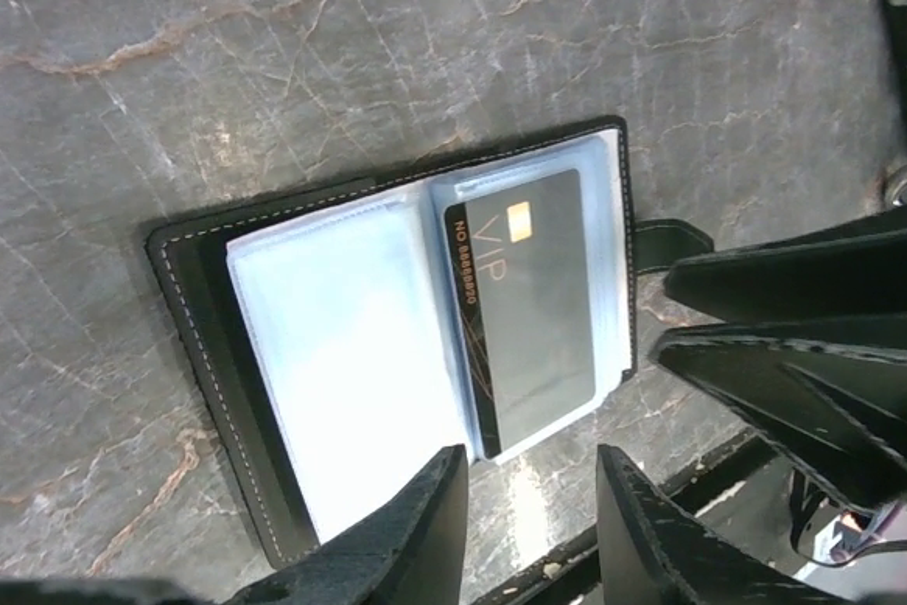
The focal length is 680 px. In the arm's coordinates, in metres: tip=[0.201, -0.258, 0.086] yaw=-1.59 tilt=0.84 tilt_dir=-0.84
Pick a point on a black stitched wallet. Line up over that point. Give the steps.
Black stitched wallet: pixel (403, 304)
Going straight down, the gripper lands at: (388, 379)
Error right in the picture ≈ 0.006 m
Error up in the picture ≈ 0.022 m
Picture right, in the arm's axes = (cos(yaw), sin(yaw)) = (cos(-1.59), sin(-1.59)) = (-0.019, -1.000)
Picture up, in the arm's axes = (-sin(yaw), cos(yaw)) = (1.000, -0.019)
Move = error right × picture right + error up × picture up = 0.006 × (-0.019, -1.000) + 0.022 × (1.000, -0.019) = (0.022, -0.006) m
New position = tip + move = (0.201, -0.258) + (0.022, -0.006) = (0.223, -0.264) m
Length of the move = √(0.022² + (-0.006)²) = 0.023 m
Lined up already (within 0.02 m)? 0.023 ≥ 0.02, so no
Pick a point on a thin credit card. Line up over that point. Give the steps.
Thin credit card: pixel (517, 226)
Going straight down, the gripper lands at: (388, 379)
Error right in the picture ≈ 0.043 m
Error up in the picture ≈ 0.041 m
Picture right, in the arm's axes = (cos(yaw), sin(yaw)) = (cos(-1.59), sin(-1.59)) = (-0.019, -1.000)
Picture up, in the arm's axes = (-sin(yaw), cos(yaw)) = (1.000, -0.019)
Move = error right × picture right + error up × picture up = 0.043 × (-0.019, -1.000) + 0.041 × (1.000, -0.019) = (0.040, -0.044) m
New position = tip + move = (0.201, -0.258) + (0.040, -0.044) = (0.241, -0.302) m
Length of the move = √(0.040² + (-0.044)²) = 0.059 m
Lined up already (within 0.02 m)? 0.059 ≥ 0.02, so no
